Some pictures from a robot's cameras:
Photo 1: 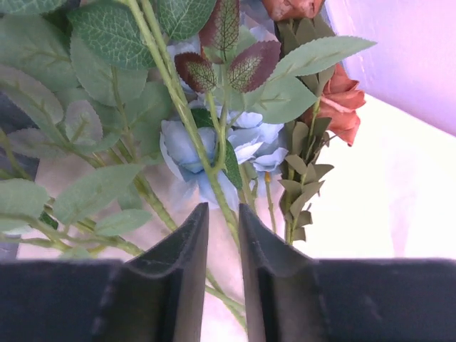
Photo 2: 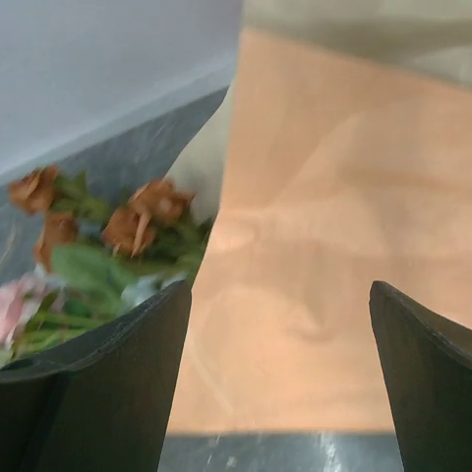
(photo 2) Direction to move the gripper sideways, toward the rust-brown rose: left.
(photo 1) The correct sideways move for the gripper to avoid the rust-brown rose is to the left.
